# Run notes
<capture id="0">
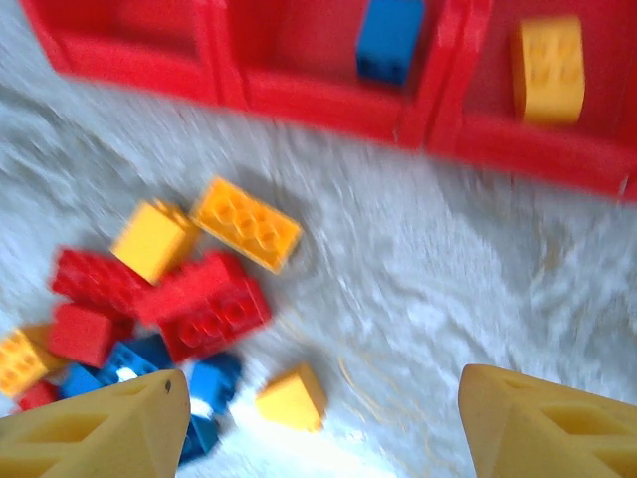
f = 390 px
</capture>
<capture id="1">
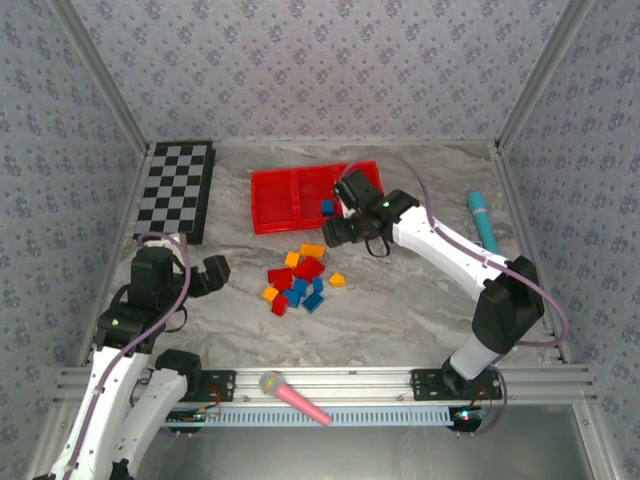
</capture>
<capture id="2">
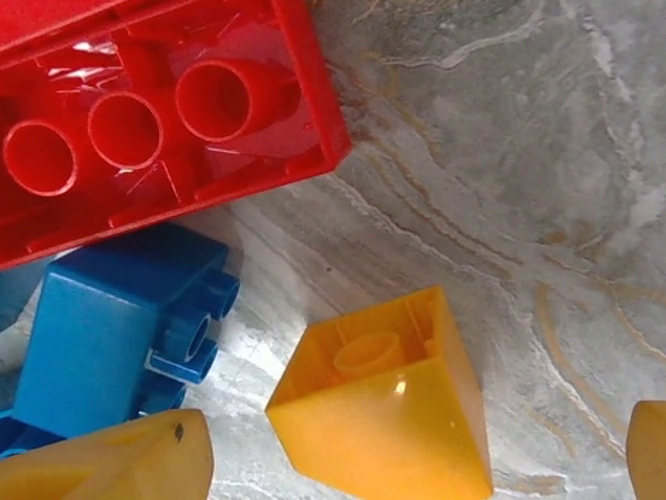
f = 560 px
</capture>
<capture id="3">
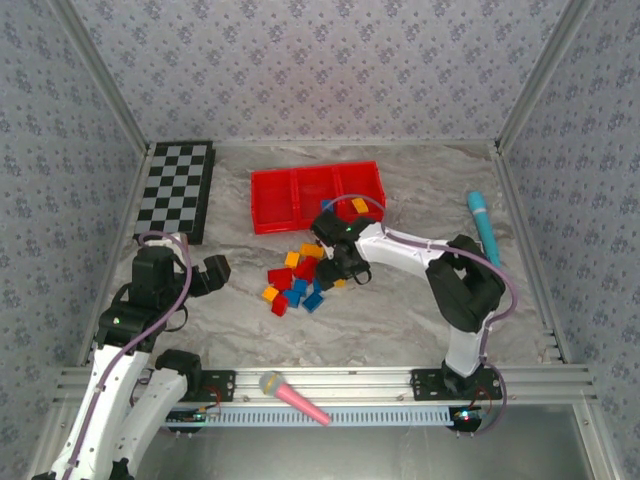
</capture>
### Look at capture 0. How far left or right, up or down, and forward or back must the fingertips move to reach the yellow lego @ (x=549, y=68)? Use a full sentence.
Relative to the jaws and in their own frame, the yellow lego @ (x=549, y=68) is 5.2 inches to the right, 2.6 inches up and 6.7 inches forward.

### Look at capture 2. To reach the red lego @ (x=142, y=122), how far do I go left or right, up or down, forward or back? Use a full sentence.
The arm brings its fingertips to the red lego @ (x=142, y=122) by translating the gripper 1.9 inches to the left, 1.8 inches up and 1.0 inches forward.

